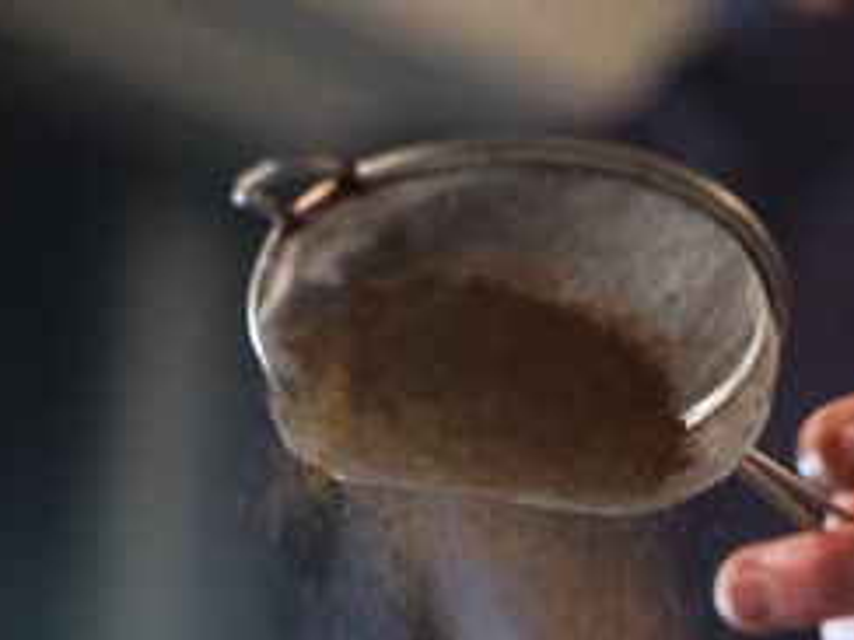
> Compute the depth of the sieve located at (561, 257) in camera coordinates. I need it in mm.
Roughly 482 mm.
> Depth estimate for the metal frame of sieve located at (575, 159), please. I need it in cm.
I'd estimate 47.0 cm.
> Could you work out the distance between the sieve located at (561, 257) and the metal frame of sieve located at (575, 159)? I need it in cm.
Just about 2.1 cm.
